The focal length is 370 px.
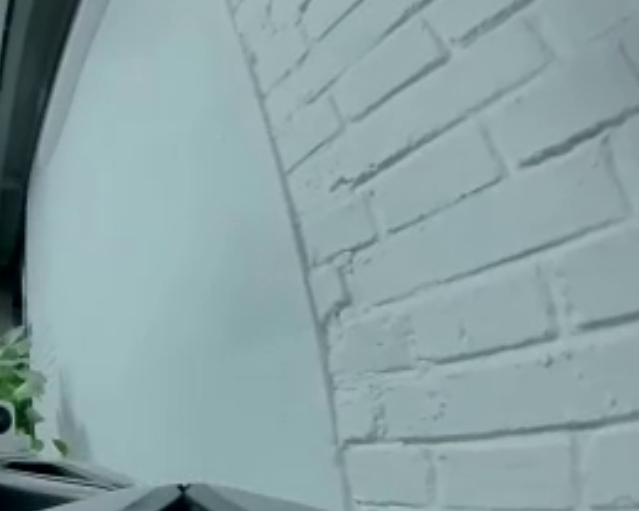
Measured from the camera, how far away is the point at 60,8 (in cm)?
133.1

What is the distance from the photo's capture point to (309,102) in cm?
43.7

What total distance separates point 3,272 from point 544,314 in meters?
3.987

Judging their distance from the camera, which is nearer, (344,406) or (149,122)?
(344,406)

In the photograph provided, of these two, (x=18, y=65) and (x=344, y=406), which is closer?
(x=344, y=406)

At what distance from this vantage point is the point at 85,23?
3.449 feet

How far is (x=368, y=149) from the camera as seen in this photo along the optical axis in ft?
1.253

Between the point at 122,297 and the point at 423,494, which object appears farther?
the point at 122,297

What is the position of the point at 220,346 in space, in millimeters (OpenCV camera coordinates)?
(-138, 131, 512)

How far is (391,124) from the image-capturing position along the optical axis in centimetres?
36.7

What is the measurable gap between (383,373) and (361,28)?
352 millimetres

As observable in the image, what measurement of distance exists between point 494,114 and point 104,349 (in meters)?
0.961

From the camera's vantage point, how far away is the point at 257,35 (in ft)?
1.648

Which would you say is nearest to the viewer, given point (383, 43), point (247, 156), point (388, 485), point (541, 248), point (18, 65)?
point (541, 248)

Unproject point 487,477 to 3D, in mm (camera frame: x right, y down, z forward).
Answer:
(147, 171, 277)

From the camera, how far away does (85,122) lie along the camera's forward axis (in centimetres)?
110.0

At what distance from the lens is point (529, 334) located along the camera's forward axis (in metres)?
0.277

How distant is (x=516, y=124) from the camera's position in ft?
0.962

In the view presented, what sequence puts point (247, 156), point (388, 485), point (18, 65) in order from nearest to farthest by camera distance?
point (388, 485) < point (247, 156) < point (18, 65)

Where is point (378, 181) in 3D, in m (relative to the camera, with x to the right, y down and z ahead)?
(0.058, -0.071, 0.374)

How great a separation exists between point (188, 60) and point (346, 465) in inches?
26.92

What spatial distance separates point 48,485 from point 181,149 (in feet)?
2.010

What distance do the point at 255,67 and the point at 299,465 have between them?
52.1 centimetres
